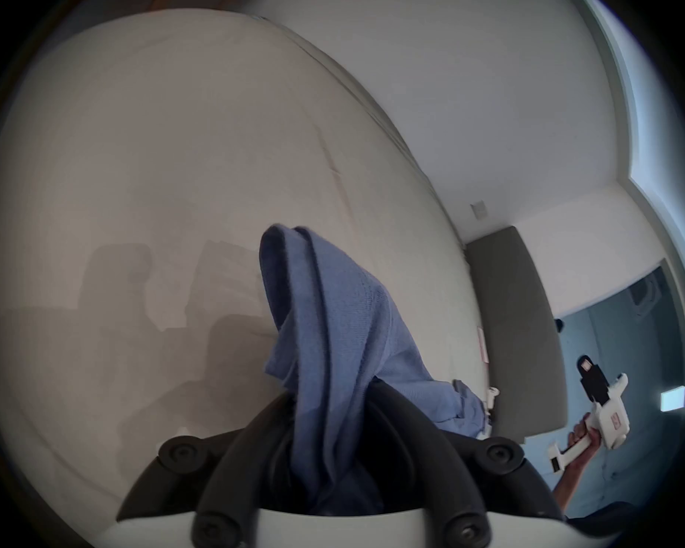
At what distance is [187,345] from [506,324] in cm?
151.7

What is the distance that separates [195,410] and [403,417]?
0.121 m

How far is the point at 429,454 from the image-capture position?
43mm

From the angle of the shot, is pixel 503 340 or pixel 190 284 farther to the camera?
pixel 503 340

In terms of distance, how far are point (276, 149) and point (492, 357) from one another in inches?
56.72

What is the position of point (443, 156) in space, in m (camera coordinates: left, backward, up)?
(-0.639, -1.108, 0.748)

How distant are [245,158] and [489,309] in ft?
5.039

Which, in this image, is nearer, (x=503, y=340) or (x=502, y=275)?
(x=503, y=340)

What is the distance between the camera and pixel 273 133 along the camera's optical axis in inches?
8.83

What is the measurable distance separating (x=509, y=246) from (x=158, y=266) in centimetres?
185.9

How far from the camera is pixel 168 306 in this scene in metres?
0.101

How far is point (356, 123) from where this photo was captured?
51.1cm

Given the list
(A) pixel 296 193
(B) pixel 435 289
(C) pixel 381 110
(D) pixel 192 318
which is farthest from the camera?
(C) pixel 381 110

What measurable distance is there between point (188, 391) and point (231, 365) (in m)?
0.035

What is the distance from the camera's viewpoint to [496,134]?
0.881 m

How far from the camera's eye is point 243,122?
0.189m

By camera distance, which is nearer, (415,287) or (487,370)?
(415,287)

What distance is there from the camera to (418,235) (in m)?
0.544

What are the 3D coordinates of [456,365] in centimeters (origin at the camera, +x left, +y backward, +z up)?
(-31.6, -49.3, -24.9)

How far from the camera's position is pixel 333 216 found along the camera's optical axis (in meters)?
0.263

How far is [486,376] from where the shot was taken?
91.9 cm

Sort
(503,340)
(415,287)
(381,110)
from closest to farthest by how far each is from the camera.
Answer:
(415,287) < (381,110) < (503,340)

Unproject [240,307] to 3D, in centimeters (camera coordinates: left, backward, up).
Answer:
(7.3, -13.9, -2.4)
